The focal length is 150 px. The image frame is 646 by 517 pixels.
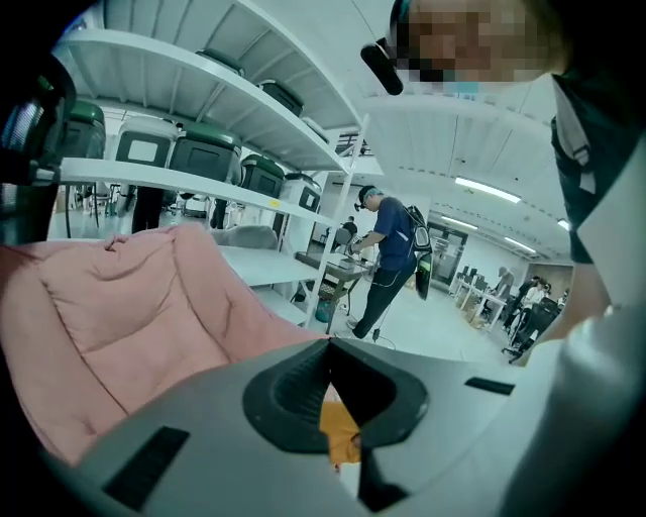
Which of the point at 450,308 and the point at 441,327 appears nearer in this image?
the point at 441,327

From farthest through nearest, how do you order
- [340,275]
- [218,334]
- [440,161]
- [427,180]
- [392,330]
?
[427,180], [440,161], [392,330], [340,275], [218,334]

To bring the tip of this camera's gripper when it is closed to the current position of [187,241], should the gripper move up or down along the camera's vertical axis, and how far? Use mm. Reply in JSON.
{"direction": "up", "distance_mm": 110}

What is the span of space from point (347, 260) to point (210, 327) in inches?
50.31

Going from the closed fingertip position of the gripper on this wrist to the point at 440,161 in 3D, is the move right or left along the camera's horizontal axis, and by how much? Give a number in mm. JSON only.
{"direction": "right", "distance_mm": 2070}

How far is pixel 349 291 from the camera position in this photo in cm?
169.3

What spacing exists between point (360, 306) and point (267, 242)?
150.3cm

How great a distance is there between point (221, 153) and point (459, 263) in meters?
6.567

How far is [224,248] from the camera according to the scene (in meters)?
1.019

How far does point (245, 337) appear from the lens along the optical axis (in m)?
0.428

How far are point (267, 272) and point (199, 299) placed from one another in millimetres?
506

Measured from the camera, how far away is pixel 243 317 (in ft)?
1.460

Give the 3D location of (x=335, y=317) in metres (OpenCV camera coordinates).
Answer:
(0.131, 0.663, 1.670)

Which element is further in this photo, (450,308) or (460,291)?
(460,291)

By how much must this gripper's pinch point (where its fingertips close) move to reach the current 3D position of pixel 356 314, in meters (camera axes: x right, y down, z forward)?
(0.406, 0.643, 1.731)

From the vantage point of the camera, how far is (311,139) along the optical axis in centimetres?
67.2

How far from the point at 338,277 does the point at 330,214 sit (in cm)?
401.3

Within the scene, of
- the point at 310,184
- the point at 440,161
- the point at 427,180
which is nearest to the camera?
the point at 310,184

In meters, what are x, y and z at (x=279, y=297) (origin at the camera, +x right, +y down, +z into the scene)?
(-0.443, 0.373, 1.442)

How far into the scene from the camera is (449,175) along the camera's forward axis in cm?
228.1

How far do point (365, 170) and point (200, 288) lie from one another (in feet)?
12.851

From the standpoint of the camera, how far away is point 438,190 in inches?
120.25

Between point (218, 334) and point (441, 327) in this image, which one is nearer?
point (218, 334)

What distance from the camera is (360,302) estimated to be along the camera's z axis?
2211mm

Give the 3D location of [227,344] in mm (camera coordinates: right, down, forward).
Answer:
(-317, 281, 413)

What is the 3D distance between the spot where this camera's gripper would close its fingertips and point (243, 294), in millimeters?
455

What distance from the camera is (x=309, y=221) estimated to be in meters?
1.523
